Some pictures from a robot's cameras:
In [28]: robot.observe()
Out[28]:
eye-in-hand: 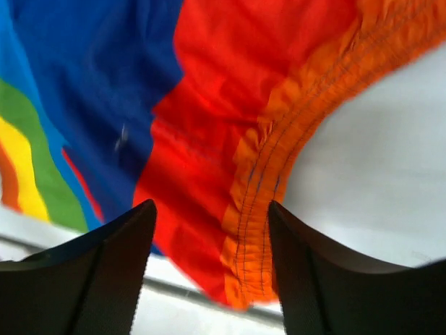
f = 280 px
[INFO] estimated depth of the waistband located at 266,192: 7.8 inches
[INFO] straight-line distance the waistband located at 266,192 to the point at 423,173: 4.2 inches
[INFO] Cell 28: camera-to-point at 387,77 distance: 6.6 inches
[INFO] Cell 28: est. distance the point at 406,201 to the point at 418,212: 0.5 inches
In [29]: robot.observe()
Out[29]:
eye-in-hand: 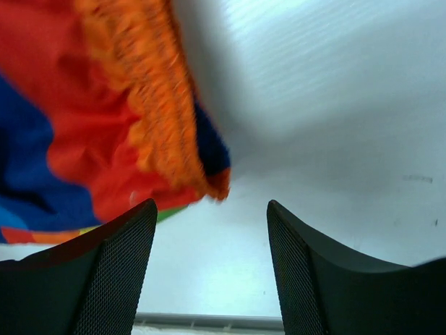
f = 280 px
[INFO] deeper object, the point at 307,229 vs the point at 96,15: the point at 96,15
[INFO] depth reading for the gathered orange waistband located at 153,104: 5.5 inches
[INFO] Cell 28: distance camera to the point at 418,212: 8.1 inches
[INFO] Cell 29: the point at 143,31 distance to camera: 5.0 inches
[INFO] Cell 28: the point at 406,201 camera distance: 8.1 inches
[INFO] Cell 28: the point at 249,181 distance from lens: 7.8 inches
